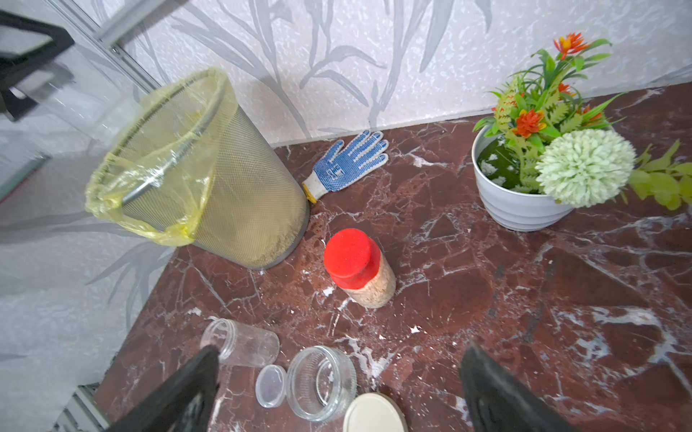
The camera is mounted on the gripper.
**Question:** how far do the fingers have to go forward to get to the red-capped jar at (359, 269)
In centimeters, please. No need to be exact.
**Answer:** About 17 cm, forward only.

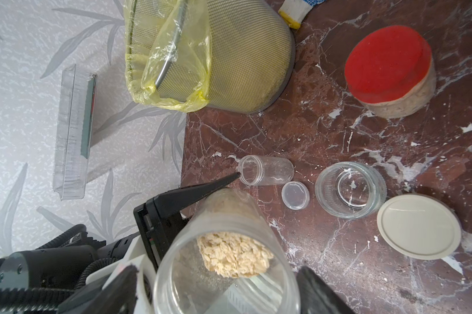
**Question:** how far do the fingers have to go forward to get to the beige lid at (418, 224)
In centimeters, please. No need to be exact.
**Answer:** About 14 cm, forward only.

